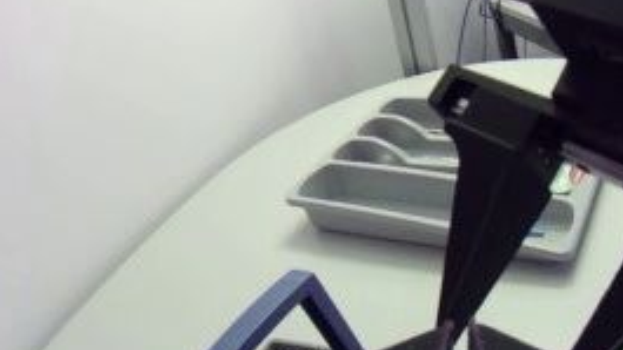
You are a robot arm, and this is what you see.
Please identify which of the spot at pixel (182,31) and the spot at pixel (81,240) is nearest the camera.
the spot at pixel (81,240)
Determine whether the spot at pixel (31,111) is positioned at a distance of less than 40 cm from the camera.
no
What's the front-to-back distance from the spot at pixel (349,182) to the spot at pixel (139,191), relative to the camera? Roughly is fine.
13 cm
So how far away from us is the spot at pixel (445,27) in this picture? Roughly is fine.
148 cm
